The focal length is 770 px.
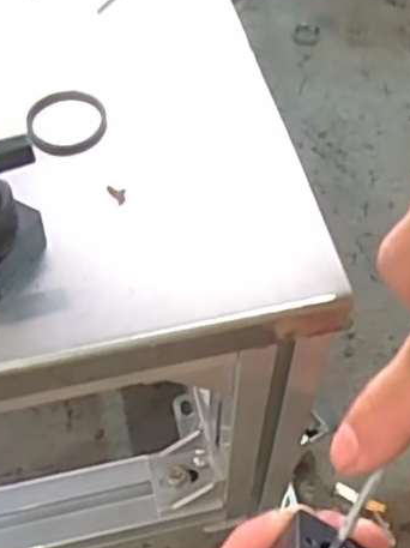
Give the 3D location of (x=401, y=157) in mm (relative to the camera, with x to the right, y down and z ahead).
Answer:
(202, -120, 802)

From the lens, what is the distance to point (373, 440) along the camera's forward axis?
198 millimetres

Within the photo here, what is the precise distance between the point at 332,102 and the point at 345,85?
32 mm

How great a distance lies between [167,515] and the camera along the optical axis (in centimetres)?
44.6

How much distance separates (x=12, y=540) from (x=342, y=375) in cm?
32.8

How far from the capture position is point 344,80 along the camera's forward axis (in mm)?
861

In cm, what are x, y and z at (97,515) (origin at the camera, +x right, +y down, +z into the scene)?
(-6.2, 13.9, 44.7)

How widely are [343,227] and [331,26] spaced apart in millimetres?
300

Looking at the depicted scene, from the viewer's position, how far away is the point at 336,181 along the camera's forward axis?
0.783 m

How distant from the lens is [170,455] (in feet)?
1.502

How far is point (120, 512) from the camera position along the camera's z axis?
17.59 inches

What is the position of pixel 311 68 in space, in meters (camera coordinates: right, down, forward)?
(0.120, -0.233, 0.874)

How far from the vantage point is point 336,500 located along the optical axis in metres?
0.593

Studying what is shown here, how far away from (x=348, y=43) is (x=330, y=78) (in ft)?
0.248

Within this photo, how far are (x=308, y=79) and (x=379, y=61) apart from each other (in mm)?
88

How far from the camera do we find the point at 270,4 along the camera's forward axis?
941mm

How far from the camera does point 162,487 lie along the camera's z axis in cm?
45.0
